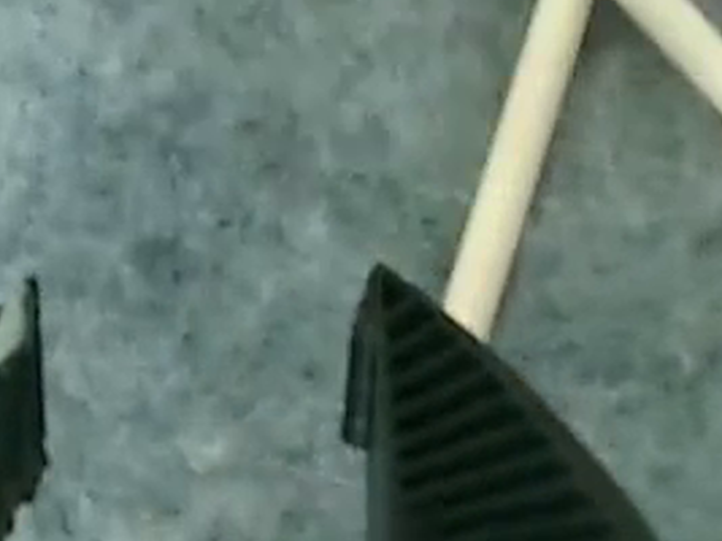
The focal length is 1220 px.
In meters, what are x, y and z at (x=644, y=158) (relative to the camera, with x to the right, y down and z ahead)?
(0.036, -0.015, 0.162)

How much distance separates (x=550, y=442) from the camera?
10.7 centimetres

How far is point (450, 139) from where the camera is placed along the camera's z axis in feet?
0.531

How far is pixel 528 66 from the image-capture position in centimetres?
16.0

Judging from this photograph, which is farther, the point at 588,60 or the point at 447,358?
the point at 588,60

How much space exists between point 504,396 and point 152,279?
0.063m

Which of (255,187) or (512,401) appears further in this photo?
(255,187)

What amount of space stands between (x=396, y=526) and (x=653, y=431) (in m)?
0.076

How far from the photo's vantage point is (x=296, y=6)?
16.1 cm

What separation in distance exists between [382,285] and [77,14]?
0.200 feet

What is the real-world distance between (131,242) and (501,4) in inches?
2.28

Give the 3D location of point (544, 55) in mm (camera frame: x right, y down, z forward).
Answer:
(23, -28, 159)

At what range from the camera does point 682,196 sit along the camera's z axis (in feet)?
0.538

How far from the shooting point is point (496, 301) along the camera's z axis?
16.1 centimetres

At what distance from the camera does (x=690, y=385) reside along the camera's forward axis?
167mm

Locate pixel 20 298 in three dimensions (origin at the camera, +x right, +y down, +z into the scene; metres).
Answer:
(-0.035, 0.003, 0.124)

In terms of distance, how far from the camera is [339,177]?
0.162 m

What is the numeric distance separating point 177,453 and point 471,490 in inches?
2.69

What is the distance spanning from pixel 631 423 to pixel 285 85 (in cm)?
6.2

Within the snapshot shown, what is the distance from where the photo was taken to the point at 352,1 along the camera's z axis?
0.528 ft
